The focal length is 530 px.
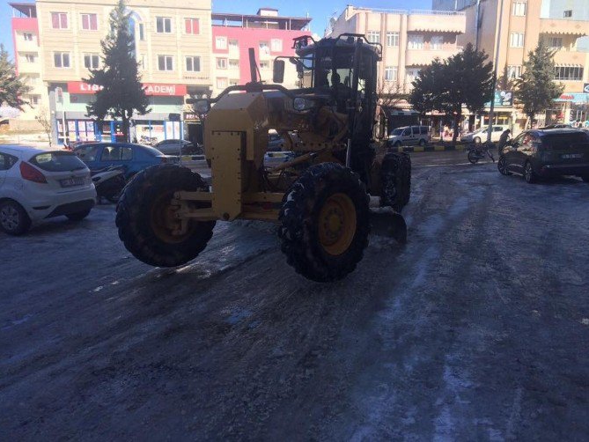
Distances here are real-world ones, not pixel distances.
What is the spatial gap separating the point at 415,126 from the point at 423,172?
20.2m

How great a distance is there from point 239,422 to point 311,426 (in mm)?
447

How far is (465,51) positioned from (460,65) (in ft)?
5.11

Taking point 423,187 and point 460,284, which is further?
point 423,187

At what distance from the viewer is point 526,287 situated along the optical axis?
601 centimetres

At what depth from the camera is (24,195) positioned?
9.23 m

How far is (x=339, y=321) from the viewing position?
4918mm

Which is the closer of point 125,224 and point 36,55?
point 125,224

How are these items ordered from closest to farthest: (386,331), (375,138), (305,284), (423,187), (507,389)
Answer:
(507,389) → (386,331) → (305,284) → (375,138) → (423,187)

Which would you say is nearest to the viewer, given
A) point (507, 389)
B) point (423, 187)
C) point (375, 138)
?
point (507, 389)

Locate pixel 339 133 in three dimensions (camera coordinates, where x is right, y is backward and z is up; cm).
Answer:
(62, -732, 121)

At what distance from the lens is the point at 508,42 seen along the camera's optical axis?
189ft

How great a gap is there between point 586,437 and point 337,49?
6.31 metres

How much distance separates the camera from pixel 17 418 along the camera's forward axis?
3397 millimetres

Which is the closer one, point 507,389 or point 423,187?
point 507,389

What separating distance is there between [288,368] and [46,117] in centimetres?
5501

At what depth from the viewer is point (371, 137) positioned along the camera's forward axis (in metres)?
8.97

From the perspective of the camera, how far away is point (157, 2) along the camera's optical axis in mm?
48365

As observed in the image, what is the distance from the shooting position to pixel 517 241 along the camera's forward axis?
27.5 ft

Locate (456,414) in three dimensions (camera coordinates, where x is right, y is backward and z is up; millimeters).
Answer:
(1037, -3397, -1236)

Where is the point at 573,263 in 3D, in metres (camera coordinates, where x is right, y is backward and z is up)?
(3.70, -7.04, -0.57)

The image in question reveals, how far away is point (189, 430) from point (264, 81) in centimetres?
500

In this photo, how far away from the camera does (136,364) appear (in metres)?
4.14
